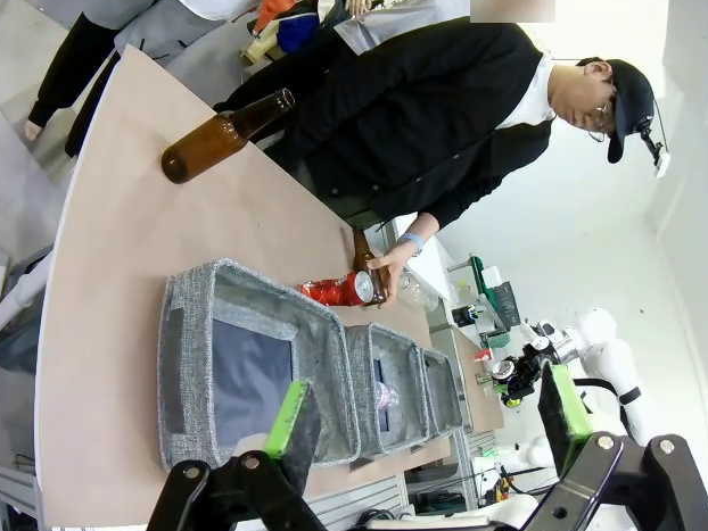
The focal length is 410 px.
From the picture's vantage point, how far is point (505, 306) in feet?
8.267

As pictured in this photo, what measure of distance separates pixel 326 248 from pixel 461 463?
5.047 feet

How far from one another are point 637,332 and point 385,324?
11.311 ft

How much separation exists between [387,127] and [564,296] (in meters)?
3.619

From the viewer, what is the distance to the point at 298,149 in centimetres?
84.7

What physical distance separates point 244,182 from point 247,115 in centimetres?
22.3

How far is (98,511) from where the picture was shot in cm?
26.6

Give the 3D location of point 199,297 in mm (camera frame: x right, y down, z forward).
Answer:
(-154, 31, 391)

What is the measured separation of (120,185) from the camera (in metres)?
0.418

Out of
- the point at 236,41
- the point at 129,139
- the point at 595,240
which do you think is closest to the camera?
the point at 129,139

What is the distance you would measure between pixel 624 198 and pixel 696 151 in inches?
38.04

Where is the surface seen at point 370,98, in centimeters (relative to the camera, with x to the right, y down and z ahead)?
(3.3, -33.5, 78.1)

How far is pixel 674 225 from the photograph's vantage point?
9.900 ft

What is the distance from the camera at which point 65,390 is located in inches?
11.37

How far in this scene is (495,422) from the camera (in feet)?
7.943

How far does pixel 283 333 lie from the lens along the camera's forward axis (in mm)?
603

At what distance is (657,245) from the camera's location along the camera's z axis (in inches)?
133.62

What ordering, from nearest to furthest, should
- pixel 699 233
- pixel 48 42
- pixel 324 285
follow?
pixel 324 285 < pixel 48 42 < pixel 699 233

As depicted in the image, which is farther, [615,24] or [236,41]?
[236,41]

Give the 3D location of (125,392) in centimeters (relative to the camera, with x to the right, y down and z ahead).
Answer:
(-22.3, 12.4, 34.8)

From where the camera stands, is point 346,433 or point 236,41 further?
point 236,41

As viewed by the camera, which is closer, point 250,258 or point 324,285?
point 250,258

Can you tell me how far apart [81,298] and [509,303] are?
2577mm
